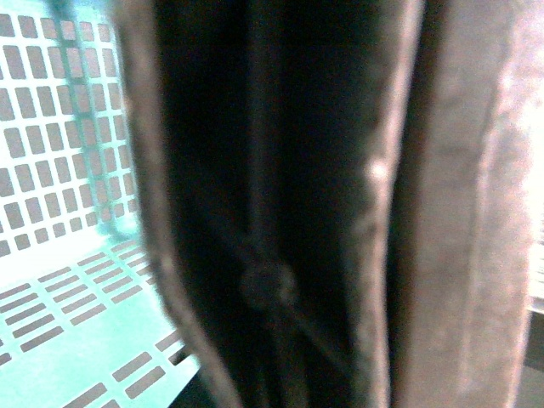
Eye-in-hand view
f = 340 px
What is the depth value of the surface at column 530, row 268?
Roughly 3.4 inches
